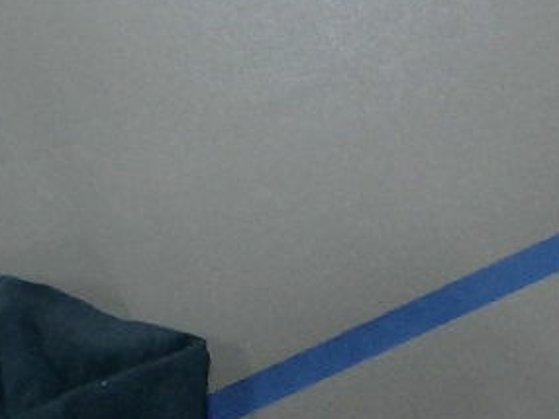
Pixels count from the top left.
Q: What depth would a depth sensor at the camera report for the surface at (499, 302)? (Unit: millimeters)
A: about 269mm
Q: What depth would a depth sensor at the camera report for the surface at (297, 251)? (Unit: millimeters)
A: about 279mm
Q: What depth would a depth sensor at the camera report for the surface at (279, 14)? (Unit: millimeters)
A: about 296mm
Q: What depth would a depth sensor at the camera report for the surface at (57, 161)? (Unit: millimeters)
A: about 294mm
